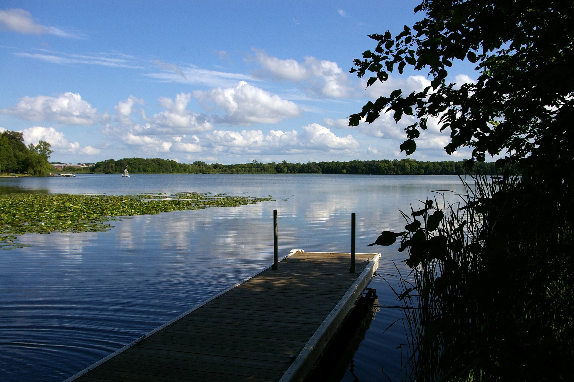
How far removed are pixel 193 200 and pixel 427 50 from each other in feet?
86.8

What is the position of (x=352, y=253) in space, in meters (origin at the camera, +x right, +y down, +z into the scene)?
(1.20, 1.14, 7.56)

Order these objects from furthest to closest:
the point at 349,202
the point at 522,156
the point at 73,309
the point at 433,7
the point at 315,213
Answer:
the point at 349,202, the point at 315,213, the point at 73,309, the point at 433,7, the point at 522,156

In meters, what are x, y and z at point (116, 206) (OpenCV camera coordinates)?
(-8.85, 0.82, 21.56)

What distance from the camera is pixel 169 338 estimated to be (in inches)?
175

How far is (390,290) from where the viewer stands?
8.02m

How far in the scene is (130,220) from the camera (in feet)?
56.7

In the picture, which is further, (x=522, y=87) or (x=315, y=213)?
(x=315, y=213)

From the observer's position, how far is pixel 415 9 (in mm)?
3592

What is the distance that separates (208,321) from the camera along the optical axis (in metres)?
4.96

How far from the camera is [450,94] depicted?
7.27 feet

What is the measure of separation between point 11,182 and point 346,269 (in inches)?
2454

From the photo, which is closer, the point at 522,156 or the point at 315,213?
the point at 522,156

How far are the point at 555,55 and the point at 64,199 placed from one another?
86.1ft

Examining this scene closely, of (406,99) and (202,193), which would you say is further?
(202,193)

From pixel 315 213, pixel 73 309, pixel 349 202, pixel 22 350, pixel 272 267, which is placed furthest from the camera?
pixel 349 202

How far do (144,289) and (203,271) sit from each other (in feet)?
5.54

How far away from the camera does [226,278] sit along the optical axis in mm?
8695

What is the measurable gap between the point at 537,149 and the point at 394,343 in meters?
4.45

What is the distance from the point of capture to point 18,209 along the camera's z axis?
18.2m

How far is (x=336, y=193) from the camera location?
3700cm

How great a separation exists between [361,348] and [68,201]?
21950 millimetres

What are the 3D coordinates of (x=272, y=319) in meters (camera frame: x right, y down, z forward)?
(-0.18, 1.57, 5.08)
